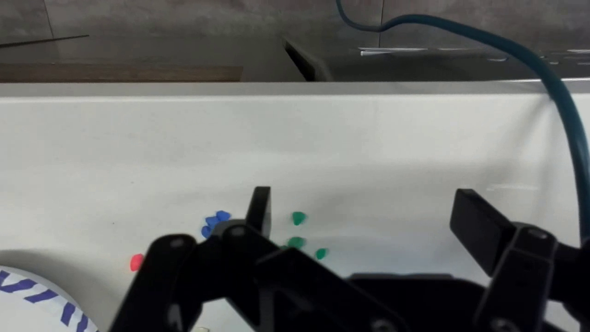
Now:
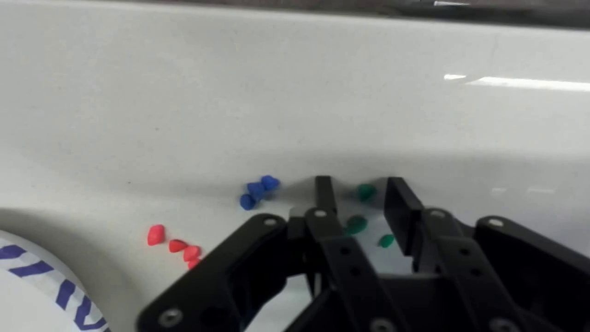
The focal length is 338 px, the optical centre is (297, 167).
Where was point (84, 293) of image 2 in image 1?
[82, 312]
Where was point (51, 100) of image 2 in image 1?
[51, 167]
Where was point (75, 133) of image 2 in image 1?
[70, 189]
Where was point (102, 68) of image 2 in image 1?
[88, 142]
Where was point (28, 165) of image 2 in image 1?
[34, 216]
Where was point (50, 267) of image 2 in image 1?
[56, 294]
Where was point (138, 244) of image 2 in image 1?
[123, 270]
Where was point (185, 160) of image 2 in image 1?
[156, 203]
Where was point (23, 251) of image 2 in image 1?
[34, 283]
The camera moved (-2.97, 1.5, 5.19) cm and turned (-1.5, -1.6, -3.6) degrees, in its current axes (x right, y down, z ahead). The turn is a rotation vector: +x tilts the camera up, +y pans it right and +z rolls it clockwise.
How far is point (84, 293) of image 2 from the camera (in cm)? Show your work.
Match in image 1: (82, 312)
Lens distortion: small
With the camera's turn undone = (82, 312) rotated by (1.5, 1.6, 3.6) degrees = (89, 286)
Parallax in y = 286 - 293 = -7 px, too small to triangulate
Depth by eye ~ 15.0 cm
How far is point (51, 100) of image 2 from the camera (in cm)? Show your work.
Match in image 1: (51, 167)
Lens distortion: small
With the camera's turn undone = (51, 167) rotated by (1.5, 1.6, 3.6) degrees = (66, 143)
Parallax in y = 143 - 100 = 43 px
Pixels from centre = 143 - 167 = -24 px
Depth = (focal length * move down - pixels from centre * move ahead) / parallax = (338 * 1.5 - (-24) * 5.19) / 43 = (507 - (-124.56)) / 43 = 631.56 / 43 = 14.7 cm
